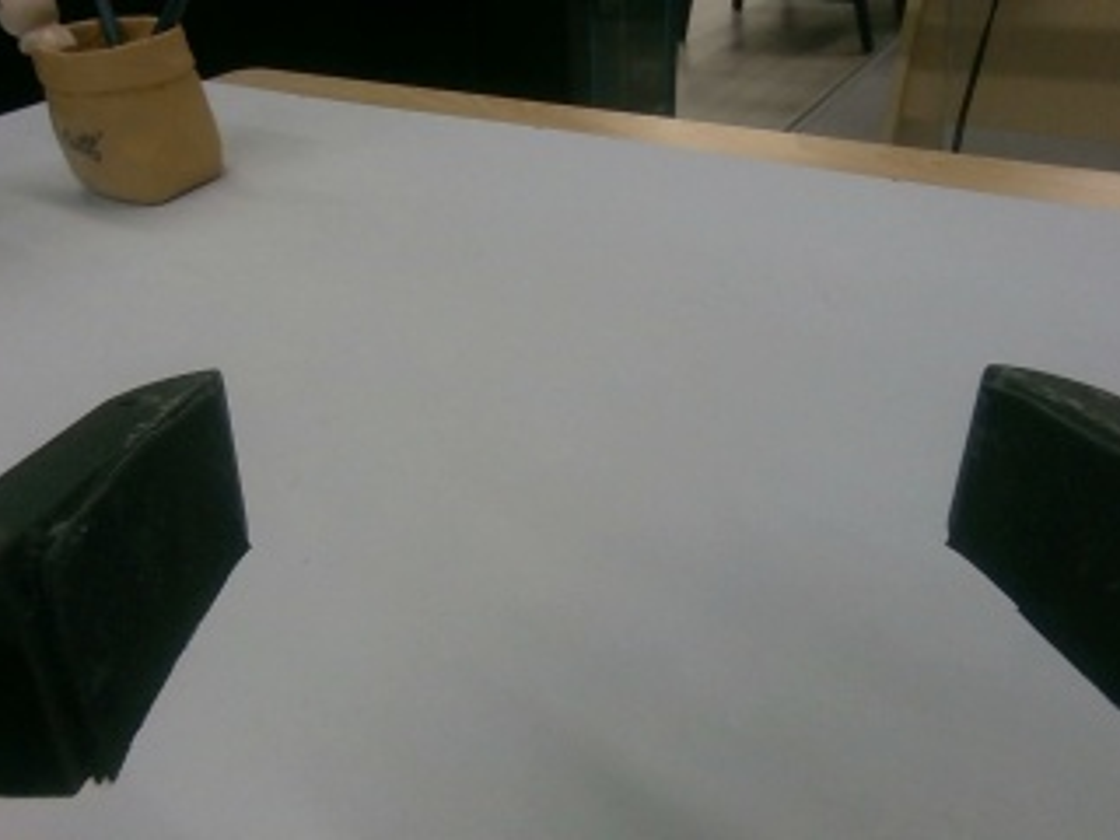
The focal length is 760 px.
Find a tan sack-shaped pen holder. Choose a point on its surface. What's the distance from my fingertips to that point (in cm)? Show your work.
Where the fingertips would meet: at (601, 463), depth ≈ 11.2 cm
Tan sack-shaped pen holder: at (127, 99), depth ≈ 37.1 cm
Forward = object depth - fingertip depth = 37.1 - 11.2 = 25.9 cm
Right of the fingertips ≈ -21.2 cm
Down from the fingertips ≈ -16.4 cm
Total distance = sqrt(forward^2 + right^2 + down^2) = sqrt(25.9^2 + (-21.2)^2 + (-16.4)^2) = 37.3 cm
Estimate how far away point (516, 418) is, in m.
0.242
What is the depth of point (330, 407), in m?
0.254
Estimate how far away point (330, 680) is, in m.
0.173
